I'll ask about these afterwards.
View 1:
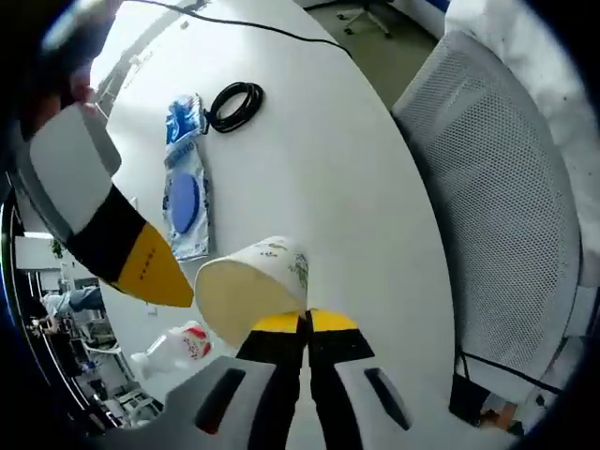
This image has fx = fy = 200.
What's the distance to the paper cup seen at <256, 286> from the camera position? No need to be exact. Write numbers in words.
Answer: Ninety-seven millimetres
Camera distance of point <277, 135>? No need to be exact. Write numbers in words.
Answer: Two hundred sixty-eight millimetres
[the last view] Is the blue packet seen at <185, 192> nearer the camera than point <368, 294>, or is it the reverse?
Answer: Point <368, 294>
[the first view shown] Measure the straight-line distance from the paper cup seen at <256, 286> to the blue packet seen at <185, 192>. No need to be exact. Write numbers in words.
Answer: Two hundred eighty-three millimetres
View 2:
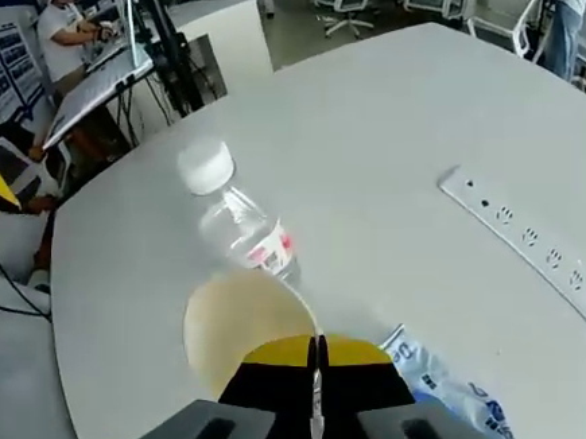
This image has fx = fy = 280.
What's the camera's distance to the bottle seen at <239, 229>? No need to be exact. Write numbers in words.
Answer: One hundred seventy-six millimetres
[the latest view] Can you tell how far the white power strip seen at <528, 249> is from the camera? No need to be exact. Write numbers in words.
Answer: Two hundred thirty-six millimetres
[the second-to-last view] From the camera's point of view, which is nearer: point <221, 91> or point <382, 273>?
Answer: Point <382, 273>
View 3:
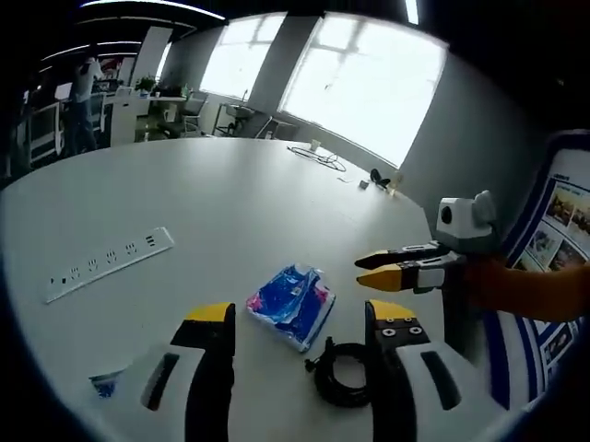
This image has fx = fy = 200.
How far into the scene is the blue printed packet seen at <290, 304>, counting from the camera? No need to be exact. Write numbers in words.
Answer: Two hundred sixty-three millimetres
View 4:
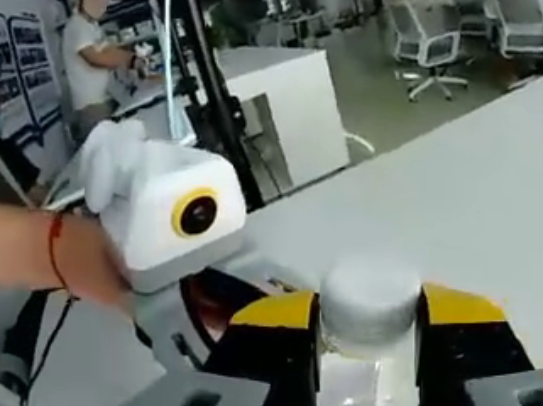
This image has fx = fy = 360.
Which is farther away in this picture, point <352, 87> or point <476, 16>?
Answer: Point <352, 87>
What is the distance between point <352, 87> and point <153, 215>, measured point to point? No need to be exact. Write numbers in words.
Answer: Three thousand nine hundred ninety-seven millimetres
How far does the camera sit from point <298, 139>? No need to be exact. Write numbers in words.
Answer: Two thousand eighteen millimetres
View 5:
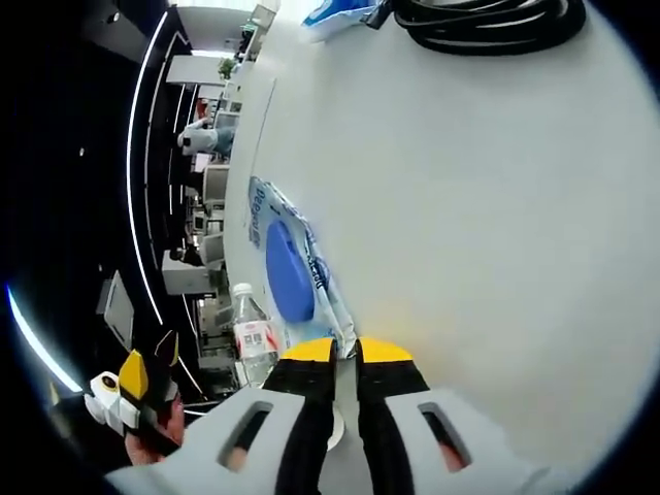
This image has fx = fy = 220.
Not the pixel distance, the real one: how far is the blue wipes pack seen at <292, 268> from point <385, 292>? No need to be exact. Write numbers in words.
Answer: Ninety-four millimetres
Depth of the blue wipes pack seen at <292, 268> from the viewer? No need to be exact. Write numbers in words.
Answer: One hundred seventy-four millimetres
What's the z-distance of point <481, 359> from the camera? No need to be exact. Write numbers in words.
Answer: Sixty-one millimetres
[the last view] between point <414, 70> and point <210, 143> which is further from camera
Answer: Point <210, 143>
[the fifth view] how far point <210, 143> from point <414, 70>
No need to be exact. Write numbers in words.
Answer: Two thousand seven hundred fifty-five millimetres
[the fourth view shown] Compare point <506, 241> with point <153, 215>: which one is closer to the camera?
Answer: Point <153, 215>
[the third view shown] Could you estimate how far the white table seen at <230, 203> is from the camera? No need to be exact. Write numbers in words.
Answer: Four hundred fifty-eight millimetres
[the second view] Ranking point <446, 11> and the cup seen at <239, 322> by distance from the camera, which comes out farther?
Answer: Point <446, 11>
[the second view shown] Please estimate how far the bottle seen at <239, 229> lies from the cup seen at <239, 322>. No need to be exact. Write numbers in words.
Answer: Sixty-five millimetres
